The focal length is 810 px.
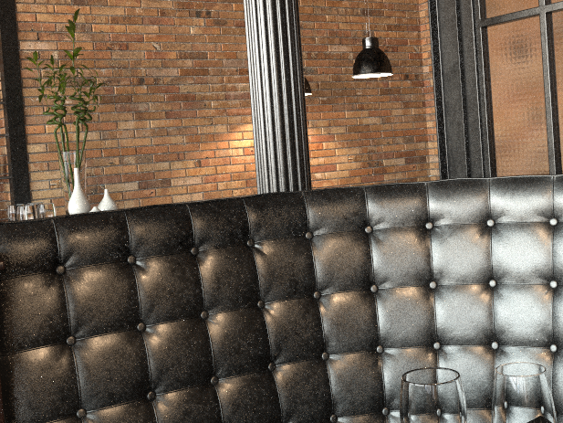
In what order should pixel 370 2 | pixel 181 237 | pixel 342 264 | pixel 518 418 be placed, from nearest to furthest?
pixel 518 418, pixel 181 237, pixel 342 264, pixel 370 2

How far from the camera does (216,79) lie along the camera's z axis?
7.16 metres

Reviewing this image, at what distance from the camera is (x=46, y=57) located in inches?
252

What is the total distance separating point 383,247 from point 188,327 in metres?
0.61

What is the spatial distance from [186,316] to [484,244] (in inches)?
34.1

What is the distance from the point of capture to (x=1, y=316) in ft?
6.44

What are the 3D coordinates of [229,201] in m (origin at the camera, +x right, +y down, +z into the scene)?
(-0.15, -0.03, 2.31)

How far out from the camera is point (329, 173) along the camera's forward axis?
7.79 metres

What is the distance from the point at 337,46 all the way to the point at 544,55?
16.7ft

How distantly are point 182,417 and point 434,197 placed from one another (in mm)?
937

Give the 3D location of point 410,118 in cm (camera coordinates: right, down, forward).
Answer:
(133, -96, 828)

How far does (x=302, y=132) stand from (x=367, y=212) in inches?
24.2

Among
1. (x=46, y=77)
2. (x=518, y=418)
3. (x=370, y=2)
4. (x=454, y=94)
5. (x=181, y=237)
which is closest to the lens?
(x=518, y=418)

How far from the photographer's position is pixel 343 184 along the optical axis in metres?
7.88

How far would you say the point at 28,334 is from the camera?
1981 millimetres

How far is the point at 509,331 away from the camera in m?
2.26

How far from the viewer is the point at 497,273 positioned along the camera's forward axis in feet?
7.55

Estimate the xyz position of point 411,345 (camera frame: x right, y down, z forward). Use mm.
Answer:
(378, 388, 2346)

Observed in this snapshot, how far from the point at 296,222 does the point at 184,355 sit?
1.63 feet

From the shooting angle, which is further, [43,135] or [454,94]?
[43,135]

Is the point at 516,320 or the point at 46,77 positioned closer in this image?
the point at 516,320

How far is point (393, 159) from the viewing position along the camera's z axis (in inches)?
322

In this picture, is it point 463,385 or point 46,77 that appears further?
point 46,77
